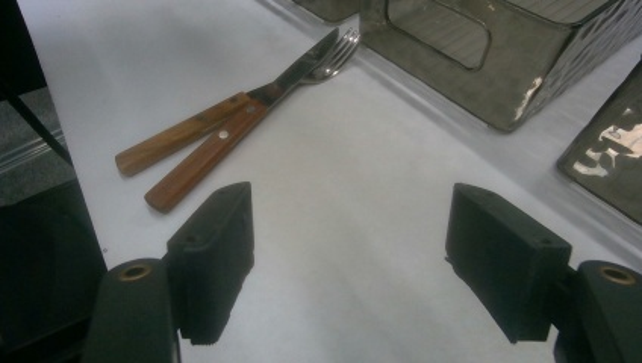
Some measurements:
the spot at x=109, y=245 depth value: 7.4 in
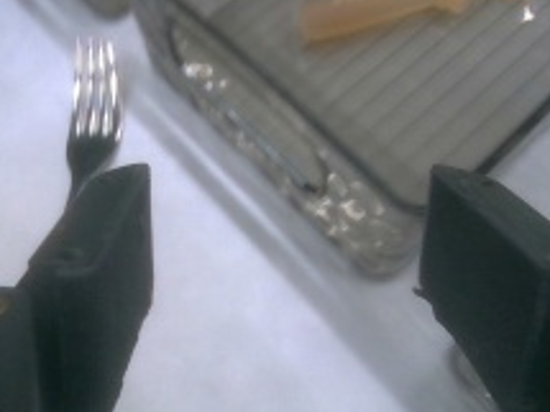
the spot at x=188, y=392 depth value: 8.1 in
